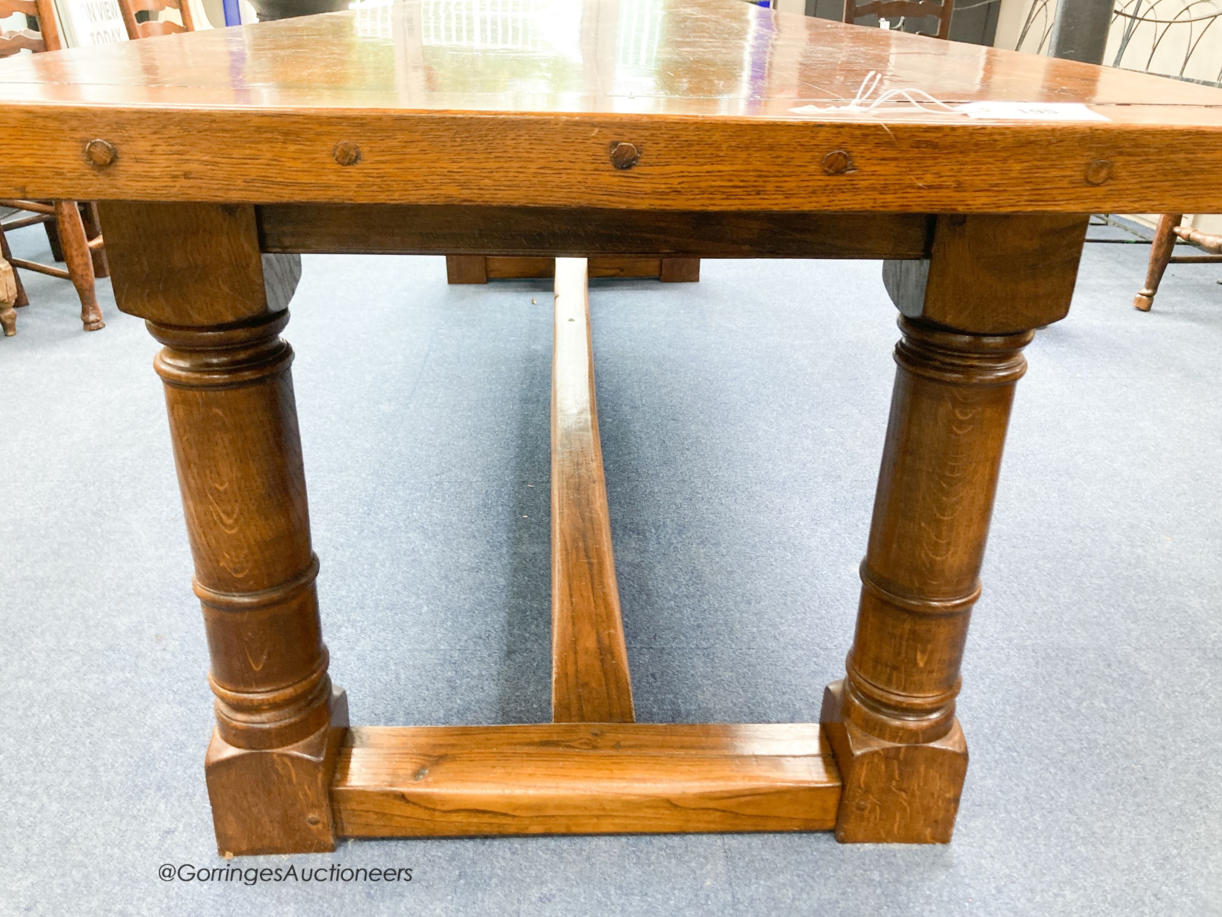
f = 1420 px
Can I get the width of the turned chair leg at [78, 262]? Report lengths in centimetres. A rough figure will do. 5
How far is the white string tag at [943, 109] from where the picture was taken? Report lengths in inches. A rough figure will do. 45
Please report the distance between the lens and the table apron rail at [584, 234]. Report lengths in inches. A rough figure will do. 49
